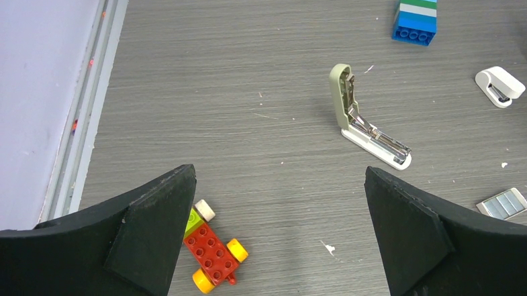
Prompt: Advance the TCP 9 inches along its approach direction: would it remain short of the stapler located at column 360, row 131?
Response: No.

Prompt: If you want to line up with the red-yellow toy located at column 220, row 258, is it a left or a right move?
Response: Left.

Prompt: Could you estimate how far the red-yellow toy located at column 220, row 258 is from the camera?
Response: 12.8 inches.

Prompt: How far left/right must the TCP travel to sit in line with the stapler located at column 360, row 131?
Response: Right: 4.3 inches.

